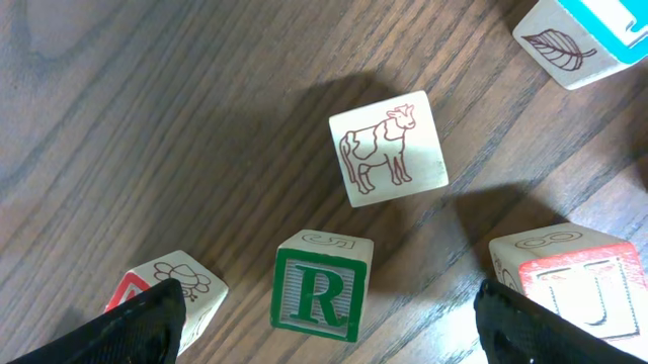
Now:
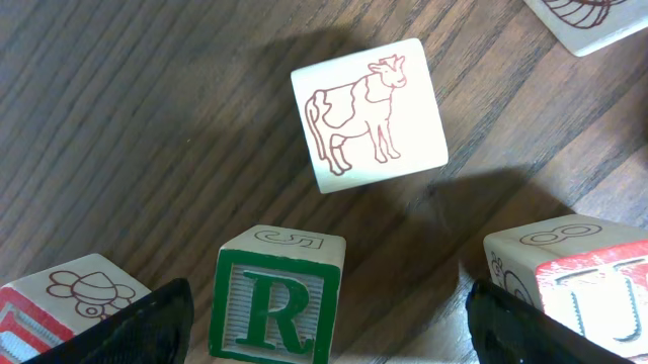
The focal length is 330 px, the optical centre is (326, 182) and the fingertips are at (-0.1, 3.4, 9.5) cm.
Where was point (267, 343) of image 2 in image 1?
[313, 318]
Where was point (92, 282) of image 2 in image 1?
[181, 271]
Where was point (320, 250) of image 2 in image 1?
[352, 249]
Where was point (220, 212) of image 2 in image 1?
[274, 219]
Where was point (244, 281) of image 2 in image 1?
[295, 272]
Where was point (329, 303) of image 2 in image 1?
[359, 290]
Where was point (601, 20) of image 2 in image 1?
[579, 66]
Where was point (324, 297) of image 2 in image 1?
[354, 285]
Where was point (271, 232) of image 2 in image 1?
[315, 235]
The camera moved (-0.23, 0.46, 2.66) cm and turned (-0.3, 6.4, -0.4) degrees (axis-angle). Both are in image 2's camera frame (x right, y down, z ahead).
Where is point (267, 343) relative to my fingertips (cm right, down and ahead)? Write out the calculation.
Match in image 1: (313, 318)
Lens distortion: small
Without the rotation = (313, 318) rotated by (0.3, -6.4, 0.4) degrees = (275, 317)
Shift in y = 317 - 343 = -26 px
Pixels from centre = 317 - 182 = 135 px
Depth = (focal length × move down - pixels from centre × move ahead) / shift = (330 × 0.46 - 135 × 2.66) / (-26) = (151.8 - 359.1) / (-26) = -207.3 / (-26) = 8.0 cm
Right of the camera = (x - centre x) × depth / focal length = (267 - 326) × 8.0 / 330 = -1.4 cm
Down from the camera = (y - centre y) × depth / focal length = (343 - 182) × 8.0 / 330 = 3.9 cm
Offset = (right, down, depth) - fingertips = (-1.4, 3.9, 8.0) - (-0.1, 3.4, 9.5) = (-1.3, 0.5, -1.5) cm
Between the fingers? yes
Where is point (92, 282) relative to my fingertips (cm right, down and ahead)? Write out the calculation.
Match in image 1: (181, 271)
Lens distortion: small
Without the rotation = (181, 271) rotated by (0.3, -6.4, 0.4) degrees = (134, 273)
Shift in x = 134 - 92 = 42 px
Pixels from centre = 134 - 326 = -192 px
Depth = (focal length × move right - pixels from centre × move ahead) / shift = (330 × (-0.23) - (-192) × 2.66) / 42 = (-75.9 - (-510.72)) / 42 = 434.82 / 42 = 10.4 cm
Right of the camera = (x - centre x) × depth / focal length = (92 - 326) × 10.4 / 330 = -7.4 cm
Down from the camera = (y - centre y) × depth / focal length = (282 - 182) × 10.4 / 330 = 3.2 cm
Offset = (right, down, depth) - fingertips = (-7.4, 3.2, 10.4) - (-0.1, 3.4, 9.5) = (-7.3, -0.2, 0.9) cm
Between the fingers? no
